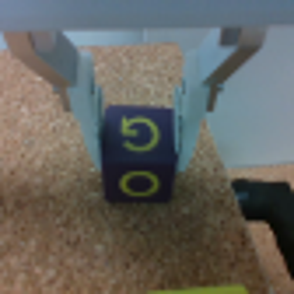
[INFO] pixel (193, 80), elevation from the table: 7 cm
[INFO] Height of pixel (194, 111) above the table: 5 cm
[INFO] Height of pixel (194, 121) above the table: 5 cm
